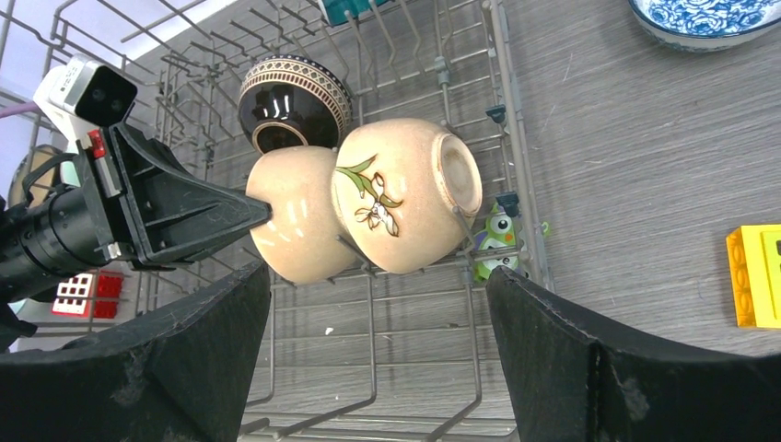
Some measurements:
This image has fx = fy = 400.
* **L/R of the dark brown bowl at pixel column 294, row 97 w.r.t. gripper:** left
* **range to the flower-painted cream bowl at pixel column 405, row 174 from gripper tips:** 0.11 metres
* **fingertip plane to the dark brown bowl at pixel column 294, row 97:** 0.23 metres
